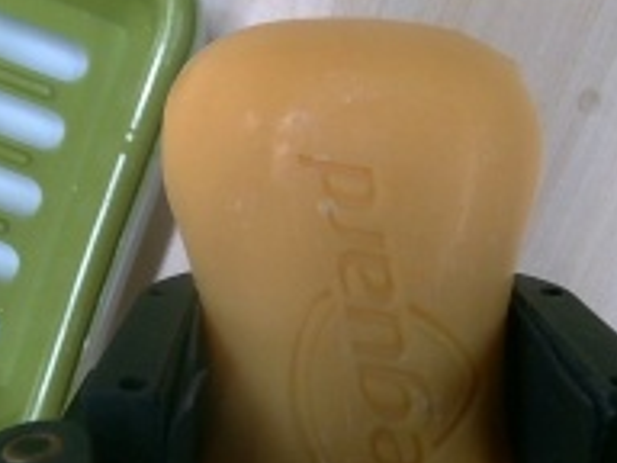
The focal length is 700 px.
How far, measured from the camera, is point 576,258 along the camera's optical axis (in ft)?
0.622

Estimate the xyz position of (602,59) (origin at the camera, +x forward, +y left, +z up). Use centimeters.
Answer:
(18.9, -7.7, 4.5)

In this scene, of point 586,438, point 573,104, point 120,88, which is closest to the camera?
point 586,438

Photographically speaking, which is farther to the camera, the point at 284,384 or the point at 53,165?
the point at 53,165

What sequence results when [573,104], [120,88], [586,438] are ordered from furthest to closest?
1. [573,104]
2. [120,88]
3. [586,438]

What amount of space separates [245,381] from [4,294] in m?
0.113

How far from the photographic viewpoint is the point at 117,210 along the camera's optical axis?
14.6 centimetres

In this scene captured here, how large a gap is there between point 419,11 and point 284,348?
0.133 metres

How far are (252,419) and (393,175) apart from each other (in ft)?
0.103

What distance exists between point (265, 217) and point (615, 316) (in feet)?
0.483

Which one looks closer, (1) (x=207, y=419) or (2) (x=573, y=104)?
(1) (x=207, y=419)

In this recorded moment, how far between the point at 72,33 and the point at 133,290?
0.065 m

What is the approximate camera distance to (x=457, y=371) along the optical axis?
78 mm

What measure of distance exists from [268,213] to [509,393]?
1.55 inches

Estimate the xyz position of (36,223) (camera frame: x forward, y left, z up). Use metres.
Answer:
(0.169, 0.067, 0.002)

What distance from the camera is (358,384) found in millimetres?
74

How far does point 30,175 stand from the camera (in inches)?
6.67

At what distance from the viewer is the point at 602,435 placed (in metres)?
0.068

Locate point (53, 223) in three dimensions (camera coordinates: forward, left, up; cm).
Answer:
(16.9, 6.3, 0.2)

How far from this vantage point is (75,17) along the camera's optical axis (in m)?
0.169

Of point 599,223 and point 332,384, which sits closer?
point 332,384

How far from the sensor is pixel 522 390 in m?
0.085

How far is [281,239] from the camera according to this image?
75 mm
